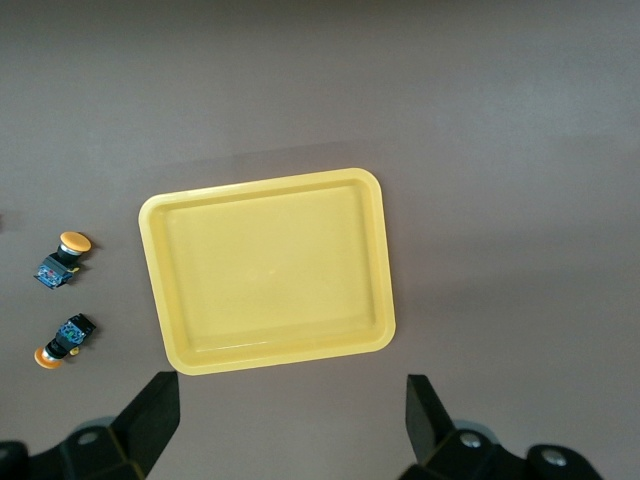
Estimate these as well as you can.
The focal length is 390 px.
For the fingertips to be even with the yellow tray located at column 270, row 269, the arm must advance 16 inches.
Horizontally, the yellow tray located at column 270, row 269 is offset from the gripper to the left.
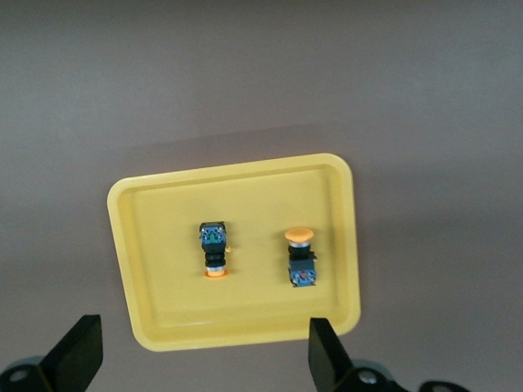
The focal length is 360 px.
For the fingertips to be even with the yellow tray located at column 180, row 308, the arm must advance 14 inches.
Horizontally, the yellow tray located at column 180, row 308 is offset from the gripper to the left.
